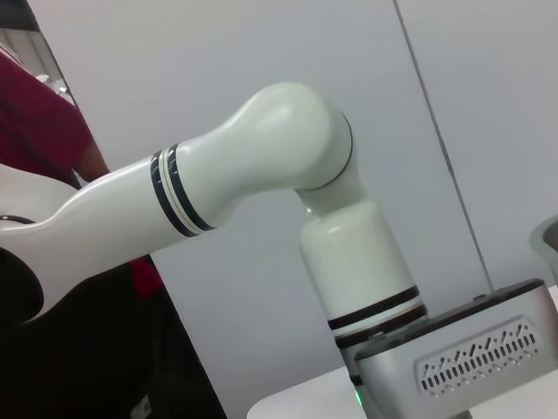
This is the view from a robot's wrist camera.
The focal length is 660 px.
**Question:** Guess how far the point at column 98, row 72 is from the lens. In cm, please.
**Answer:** Somewhere near 80.7 cm.

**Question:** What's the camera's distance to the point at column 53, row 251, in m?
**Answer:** I'd say 0.449 m.

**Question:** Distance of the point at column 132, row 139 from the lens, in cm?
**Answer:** It's roughly 82.3 cm from the lens.

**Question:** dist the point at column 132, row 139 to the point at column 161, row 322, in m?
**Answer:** Approximately 0.337 m.

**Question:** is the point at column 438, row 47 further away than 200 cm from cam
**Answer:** No

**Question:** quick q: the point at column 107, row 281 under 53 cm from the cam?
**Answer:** No

